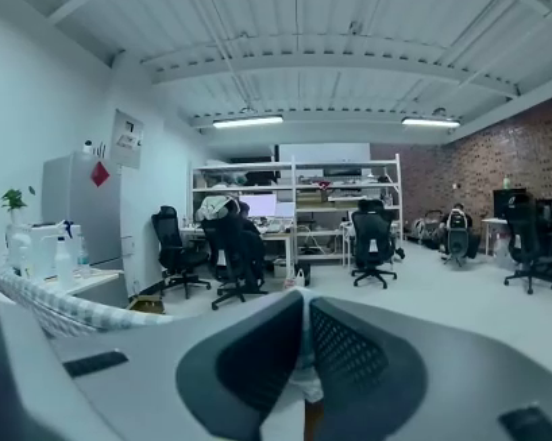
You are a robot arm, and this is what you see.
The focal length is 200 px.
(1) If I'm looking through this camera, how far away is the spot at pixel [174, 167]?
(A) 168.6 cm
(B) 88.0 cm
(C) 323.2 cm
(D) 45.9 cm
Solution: C
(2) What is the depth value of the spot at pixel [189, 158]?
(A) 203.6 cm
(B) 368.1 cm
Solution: B
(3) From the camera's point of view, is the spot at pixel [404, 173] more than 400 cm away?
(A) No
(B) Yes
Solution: B
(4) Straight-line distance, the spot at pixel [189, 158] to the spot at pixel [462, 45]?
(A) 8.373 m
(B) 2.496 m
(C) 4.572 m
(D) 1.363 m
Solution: C
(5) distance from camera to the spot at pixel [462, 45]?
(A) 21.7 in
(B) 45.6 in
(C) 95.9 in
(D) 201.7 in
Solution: B
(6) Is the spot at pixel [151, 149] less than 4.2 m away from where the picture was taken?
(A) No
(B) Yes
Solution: B
